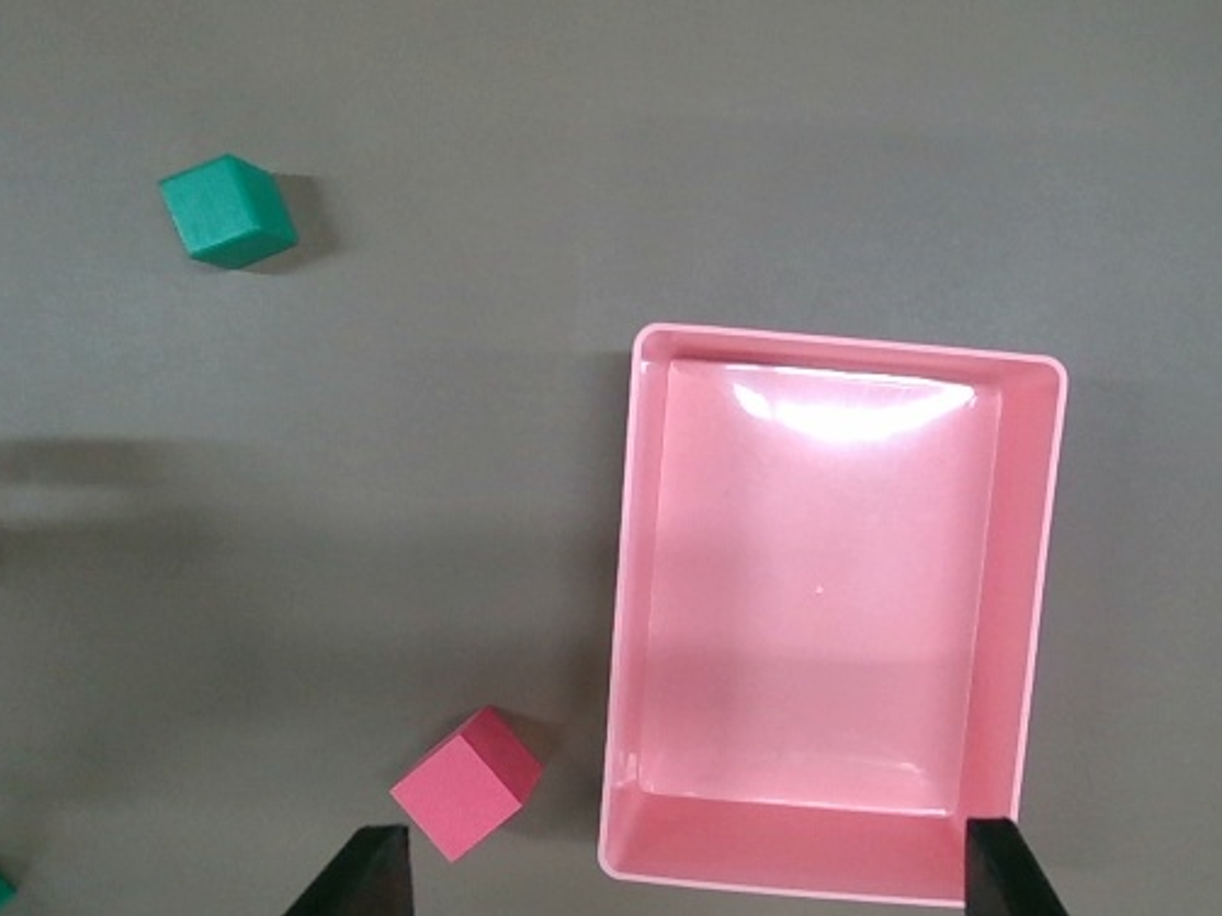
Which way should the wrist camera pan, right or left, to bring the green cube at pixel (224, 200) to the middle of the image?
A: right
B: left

B

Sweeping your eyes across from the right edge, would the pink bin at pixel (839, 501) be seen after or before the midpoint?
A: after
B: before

B

